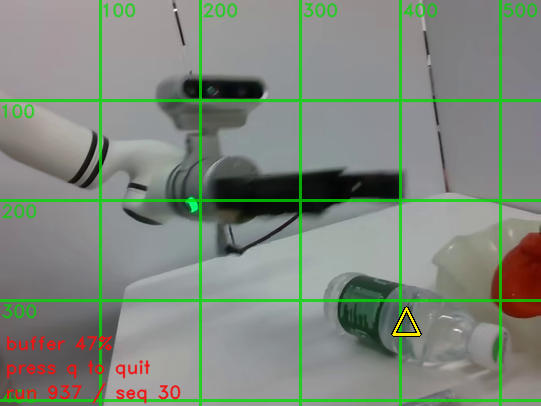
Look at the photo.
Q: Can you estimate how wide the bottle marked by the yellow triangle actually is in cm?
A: 6.3
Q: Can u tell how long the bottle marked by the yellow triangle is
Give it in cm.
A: 17.8
